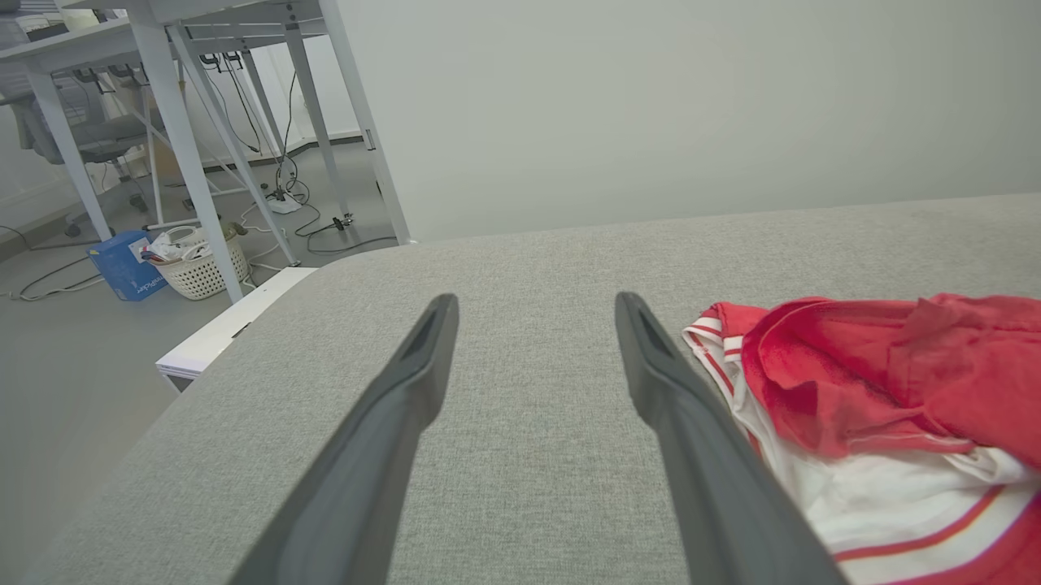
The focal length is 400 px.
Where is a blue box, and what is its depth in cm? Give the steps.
Pixel: (132, 275)
Edges: (114, 236), (142, 298)
Size in the image = √((142 - 114)² + (298 - 236)²) = 68 px
Physical size ≈ 22.2 cm
Depth = focal length · physical size / size in the image = 400 · 22.2 / 68 = 130.6 cm
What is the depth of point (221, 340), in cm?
72.4
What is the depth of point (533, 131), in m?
0.640
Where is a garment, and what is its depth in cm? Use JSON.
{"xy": [923, 517], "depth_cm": 15.6}
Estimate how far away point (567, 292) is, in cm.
34.3
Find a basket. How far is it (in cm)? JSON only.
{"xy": [193, 275], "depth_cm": 121.6}
